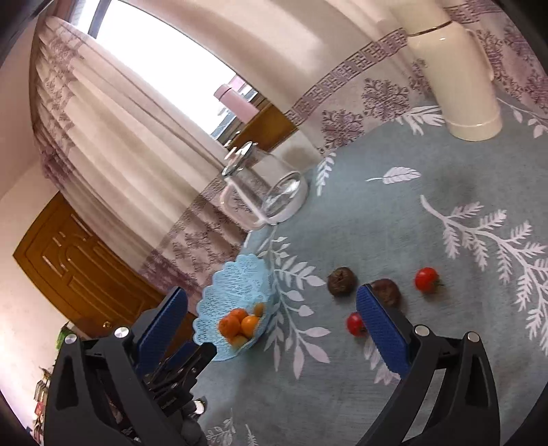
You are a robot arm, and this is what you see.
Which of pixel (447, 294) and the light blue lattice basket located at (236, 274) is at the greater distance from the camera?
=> The light blue lattice basket located at (236, 274) is more distant.
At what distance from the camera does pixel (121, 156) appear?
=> I'd say 73.5 cm.
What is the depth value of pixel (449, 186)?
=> The camera is 20.7 cm from pixel (449, 186).
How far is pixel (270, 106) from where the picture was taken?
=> Estimated at 56.1 cm.
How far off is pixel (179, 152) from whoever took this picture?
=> Approximately 68.9 cm.
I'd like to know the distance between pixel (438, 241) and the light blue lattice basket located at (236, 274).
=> Around 38.3 cm, point to point.
